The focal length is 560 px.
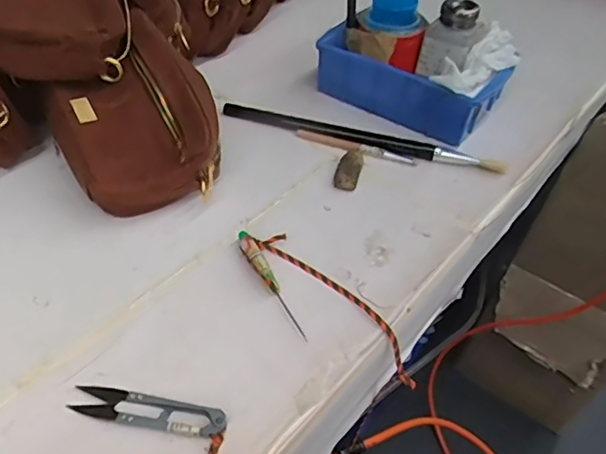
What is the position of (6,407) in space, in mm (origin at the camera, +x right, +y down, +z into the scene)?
(-192, 117, 362)

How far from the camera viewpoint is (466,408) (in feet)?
4.133

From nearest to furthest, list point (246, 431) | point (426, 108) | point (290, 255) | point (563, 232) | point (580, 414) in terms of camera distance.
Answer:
point (246, 431)
point (290, 255)
point (426, 108)
point (563, 232)
point (580, 414)

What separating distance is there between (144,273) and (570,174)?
66.9cm

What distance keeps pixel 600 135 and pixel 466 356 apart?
0.620m

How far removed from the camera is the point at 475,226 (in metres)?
0.509

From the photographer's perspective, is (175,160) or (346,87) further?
(346,87)

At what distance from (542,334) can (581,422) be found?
337 millimetres

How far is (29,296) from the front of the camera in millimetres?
423

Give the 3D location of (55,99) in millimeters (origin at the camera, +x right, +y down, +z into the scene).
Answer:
(-220, -113, 497)

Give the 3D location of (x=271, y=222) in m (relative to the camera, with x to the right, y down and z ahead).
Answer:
(-0.028, -0.004, 0.496)

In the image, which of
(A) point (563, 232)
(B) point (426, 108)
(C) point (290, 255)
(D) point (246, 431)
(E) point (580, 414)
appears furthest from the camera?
(E) point (580, 414)

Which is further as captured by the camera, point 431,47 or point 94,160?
point 431,47

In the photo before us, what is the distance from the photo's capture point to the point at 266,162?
1.820 ft

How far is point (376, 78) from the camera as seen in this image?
60.5cm

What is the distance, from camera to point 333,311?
1.412 ft

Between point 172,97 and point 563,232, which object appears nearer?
point 172,97

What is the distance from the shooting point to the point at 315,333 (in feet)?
1.354

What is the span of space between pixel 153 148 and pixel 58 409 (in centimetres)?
22.6

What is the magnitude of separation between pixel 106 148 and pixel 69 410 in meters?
0.223

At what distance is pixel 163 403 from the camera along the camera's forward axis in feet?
1.201

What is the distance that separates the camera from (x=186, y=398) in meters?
0.373

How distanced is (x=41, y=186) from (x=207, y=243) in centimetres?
16.3
